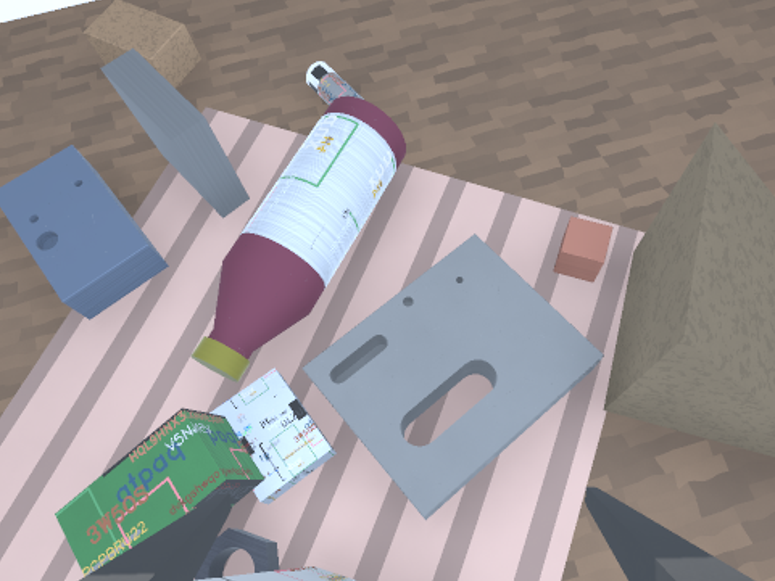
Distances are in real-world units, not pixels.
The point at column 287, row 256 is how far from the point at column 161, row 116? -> 11.5 cm
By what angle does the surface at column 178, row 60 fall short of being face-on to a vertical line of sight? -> 90 deg
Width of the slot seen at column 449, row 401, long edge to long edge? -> 2.1 cm
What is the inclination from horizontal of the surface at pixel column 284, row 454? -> 0 deg
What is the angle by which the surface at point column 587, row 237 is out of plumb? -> 90 deg
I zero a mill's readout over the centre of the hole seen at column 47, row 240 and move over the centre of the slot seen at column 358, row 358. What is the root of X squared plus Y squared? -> 22.4 cm
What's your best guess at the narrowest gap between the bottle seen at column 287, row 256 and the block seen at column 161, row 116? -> 3.7 cm
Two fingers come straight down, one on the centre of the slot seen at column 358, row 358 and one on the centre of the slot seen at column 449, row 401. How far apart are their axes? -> 5.8 cm
